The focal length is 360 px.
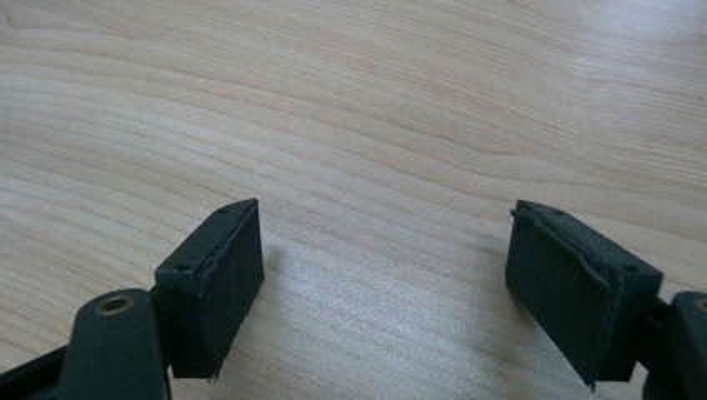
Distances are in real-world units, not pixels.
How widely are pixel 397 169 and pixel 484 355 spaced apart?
6.2cm

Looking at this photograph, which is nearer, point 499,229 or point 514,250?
point 514,250

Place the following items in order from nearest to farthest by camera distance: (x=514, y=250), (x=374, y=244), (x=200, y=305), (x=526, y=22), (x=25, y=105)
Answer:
1. (x=200, y=305)
2. (x=514, y=250)
3. (x=374, y=244)
4. (x=25, y=105)
5. (x=526, y=22)

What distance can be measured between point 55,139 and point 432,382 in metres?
0.149

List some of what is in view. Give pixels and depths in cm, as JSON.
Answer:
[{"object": "table", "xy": [376, 100], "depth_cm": 13.8}]

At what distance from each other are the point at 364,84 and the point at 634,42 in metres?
0.119

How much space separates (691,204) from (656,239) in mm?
20

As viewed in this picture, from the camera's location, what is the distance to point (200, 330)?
63mm

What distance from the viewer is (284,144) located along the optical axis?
128 mm

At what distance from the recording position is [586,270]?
2.55 inches

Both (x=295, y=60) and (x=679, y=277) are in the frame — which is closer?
(x=679, y=277)

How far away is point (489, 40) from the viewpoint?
15.5 cm

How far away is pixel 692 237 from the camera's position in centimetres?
11.1

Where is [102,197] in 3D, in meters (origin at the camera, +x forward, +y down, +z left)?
(0.117, -0.001, 0.081)

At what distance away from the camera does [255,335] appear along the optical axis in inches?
3.84

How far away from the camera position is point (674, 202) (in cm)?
11.7

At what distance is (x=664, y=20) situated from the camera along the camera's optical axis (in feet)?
0.527

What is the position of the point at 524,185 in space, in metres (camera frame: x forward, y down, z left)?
(0.120, -0.005, -0.057)
